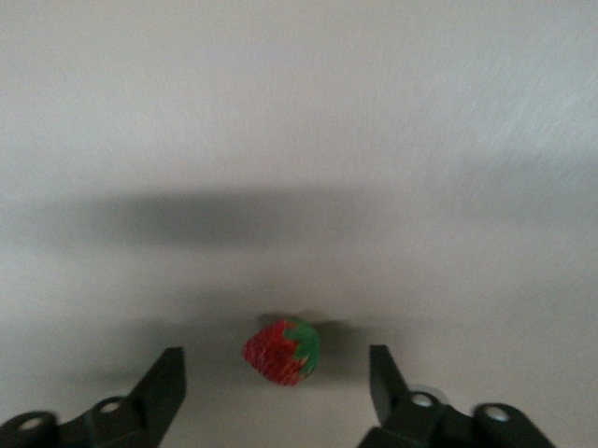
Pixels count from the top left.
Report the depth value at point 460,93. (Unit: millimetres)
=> Point 460,93 sits about 155 mm away.
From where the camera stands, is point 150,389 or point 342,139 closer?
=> Going with point 150,389.
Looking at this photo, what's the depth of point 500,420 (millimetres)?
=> Depth: 95 mm.
